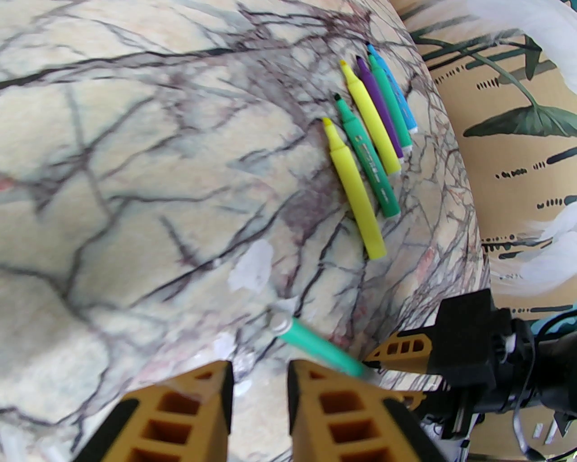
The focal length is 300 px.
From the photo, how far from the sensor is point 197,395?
67 mm

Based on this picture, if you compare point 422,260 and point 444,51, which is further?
point 444,51

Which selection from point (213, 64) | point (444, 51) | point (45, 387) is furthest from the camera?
point (444, 51)

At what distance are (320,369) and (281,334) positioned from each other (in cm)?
10.1

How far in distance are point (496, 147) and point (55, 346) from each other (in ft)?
2.314

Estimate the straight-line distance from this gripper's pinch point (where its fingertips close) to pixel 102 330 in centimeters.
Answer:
7.6

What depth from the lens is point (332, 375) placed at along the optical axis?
75mm

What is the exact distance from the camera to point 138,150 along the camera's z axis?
0.142m

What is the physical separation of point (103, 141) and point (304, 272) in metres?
0.145

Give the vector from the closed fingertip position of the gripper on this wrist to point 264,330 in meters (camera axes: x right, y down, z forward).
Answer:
(0.007, 0.020, 0.082)

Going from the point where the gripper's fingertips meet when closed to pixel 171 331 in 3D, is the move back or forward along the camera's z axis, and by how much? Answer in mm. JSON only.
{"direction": "forward", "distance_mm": 50}

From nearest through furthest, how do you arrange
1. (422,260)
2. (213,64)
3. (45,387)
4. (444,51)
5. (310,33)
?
(45,387) < (213,64) < (310,33) < (422,260) < (444,51)

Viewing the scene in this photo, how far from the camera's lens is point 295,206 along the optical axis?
19.9 cm

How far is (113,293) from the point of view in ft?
0.417

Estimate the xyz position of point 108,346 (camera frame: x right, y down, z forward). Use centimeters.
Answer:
(-7.4, 6.0, 12.1)

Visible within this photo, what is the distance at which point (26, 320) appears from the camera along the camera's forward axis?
3.87 inches

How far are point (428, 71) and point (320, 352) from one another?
58.8 centimetres

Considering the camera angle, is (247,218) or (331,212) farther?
(331,212)

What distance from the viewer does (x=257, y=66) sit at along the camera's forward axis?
19.5cm

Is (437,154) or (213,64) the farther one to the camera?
(437,154)

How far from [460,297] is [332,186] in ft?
0.419

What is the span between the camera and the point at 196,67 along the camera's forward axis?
0.166 metres

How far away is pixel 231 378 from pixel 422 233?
30.1cm

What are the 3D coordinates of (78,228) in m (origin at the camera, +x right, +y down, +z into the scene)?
(-0.085, 0.003, 0.121)

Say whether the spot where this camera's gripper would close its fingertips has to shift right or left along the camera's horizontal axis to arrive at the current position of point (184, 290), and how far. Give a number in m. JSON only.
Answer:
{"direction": "left", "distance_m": 0.034}

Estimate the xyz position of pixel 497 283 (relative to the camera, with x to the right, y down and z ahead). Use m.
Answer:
(0.588, 0.154, 0.551)

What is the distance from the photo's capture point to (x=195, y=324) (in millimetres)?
149
